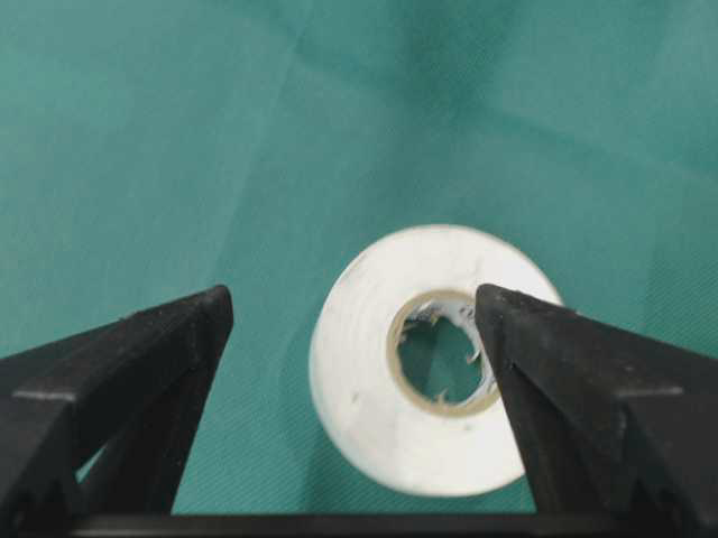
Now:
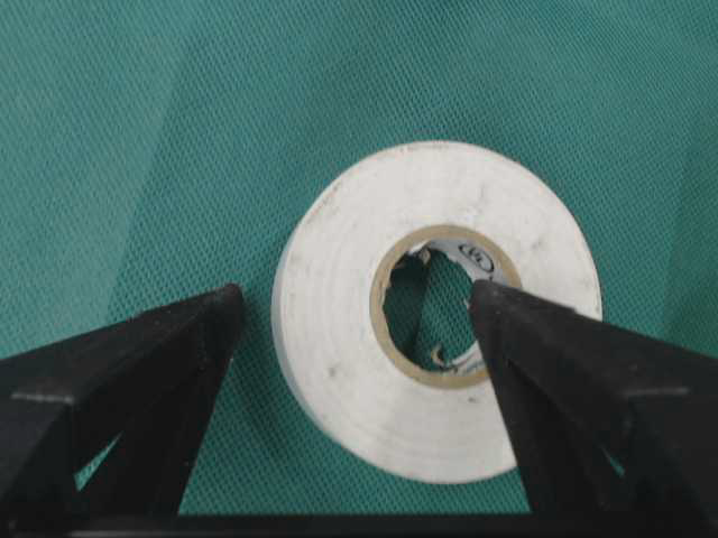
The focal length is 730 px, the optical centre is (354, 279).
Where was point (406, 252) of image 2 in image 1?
[417, 310]
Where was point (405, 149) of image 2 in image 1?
[417, 230]
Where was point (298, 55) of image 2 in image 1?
[339, 165]
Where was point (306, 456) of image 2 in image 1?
[333, 475]
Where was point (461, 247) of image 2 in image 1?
[461, 310]
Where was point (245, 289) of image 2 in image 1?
[290, 338]
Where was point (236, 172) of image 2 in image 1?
[287, 249]
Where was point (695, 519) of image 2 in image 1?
on the gripper
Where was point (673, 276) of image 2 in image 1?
hidden
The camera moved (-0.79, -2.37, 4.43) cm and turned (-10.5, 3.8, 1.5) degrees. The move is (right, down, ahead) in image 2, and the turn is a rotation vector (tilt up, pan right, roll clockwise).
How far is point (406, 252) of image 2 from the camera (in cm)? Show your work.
In image 1: (417, 310)
Lens distortion: small
Without the rotation = (417, 310) rotated by (10.5, -3.8, -1.5) degrees = (368, 175)
Shift in y = 175 - 252 = -77 px
Pixels from centre = 175 - 279 = -104 px
Depth = (focal length · move down - pixels from centre · move ahead) / shift = (730 · (-2.37) - (-104) · 4.43) / (-77) = (-1730.1 - (-460.72)) / (-77) = -1269.38 / (-77) = 16.5 cm
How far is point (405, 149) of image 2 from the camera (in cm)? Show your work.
In image 1: (417, 230)
Lens distortion: small
Without the rotation = (417, 230) rotated by (10.5, -3.8, -1.5) degrees = (366, 92)
Shift in y = 92 - 149 = -57 px
Pixels from centre = 92 - 279 = -187 px
Depth = (focal length · move down - pixels from centre · move ahead) / shift = (730 · (-2.37) - (-187) · 4.43) / (-57) = (-1730.1 - (-828.41)) / (-57) = -901.69 / (-57) = 15.8 cm
